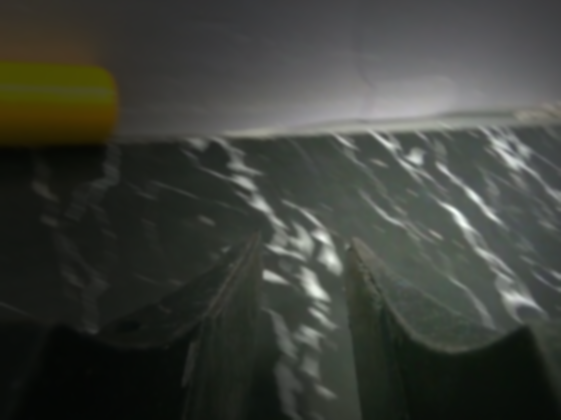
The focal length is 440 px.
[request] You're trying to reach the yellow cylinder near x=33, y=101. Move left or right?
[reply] Looks like left.
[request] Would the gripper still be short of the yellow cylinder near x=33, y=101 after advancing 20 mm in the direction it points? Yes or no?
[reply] Yes
